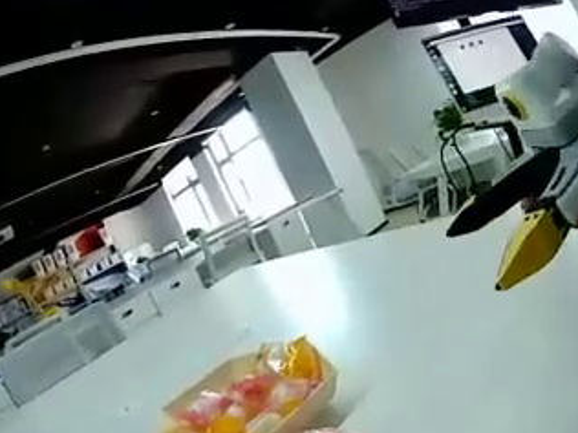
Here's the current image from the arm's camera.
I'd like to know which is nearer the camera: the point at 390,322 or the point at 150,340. The point at 390,322.
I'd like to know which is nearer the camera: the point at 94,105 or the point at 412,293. The point at 412,293.
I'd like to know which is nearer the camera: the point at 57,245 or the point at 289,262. The point at 289,262.
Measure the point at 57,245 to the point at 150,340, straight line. 580.2 centimetres.
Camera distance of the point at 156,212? 571.3 centimetres.
